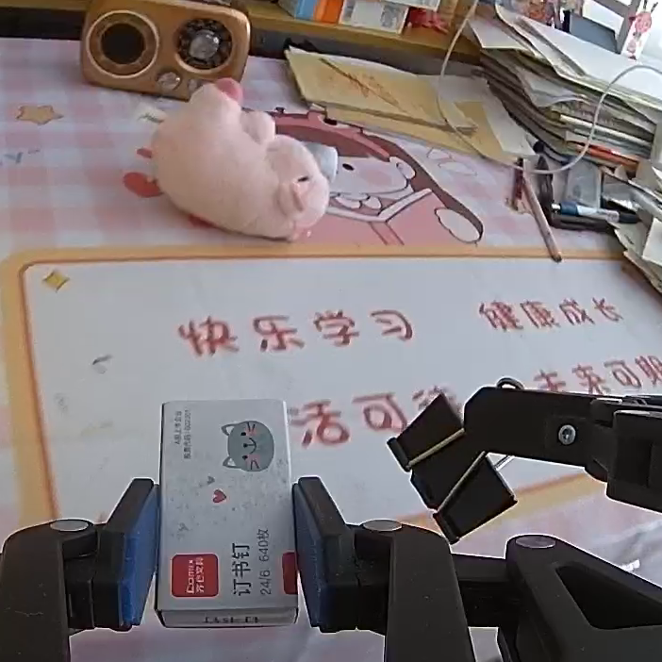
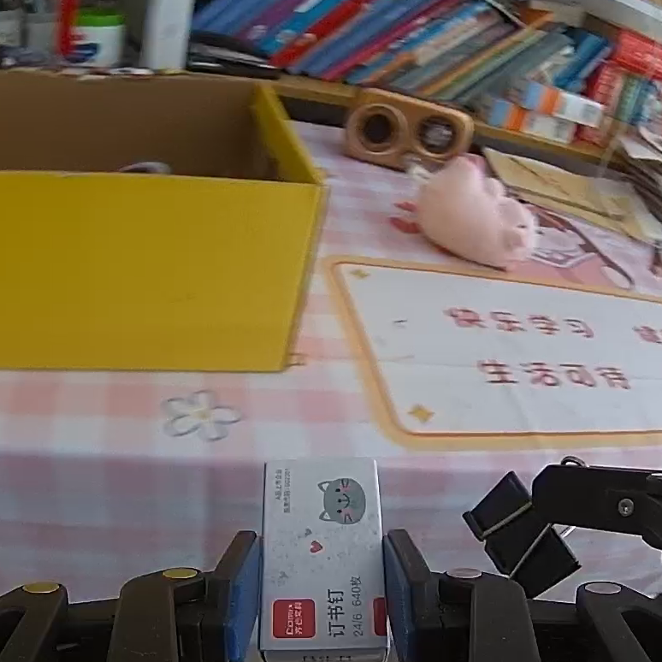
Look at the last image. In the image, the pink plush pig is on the right.
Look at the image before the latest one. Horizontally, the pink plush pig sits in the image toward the left.
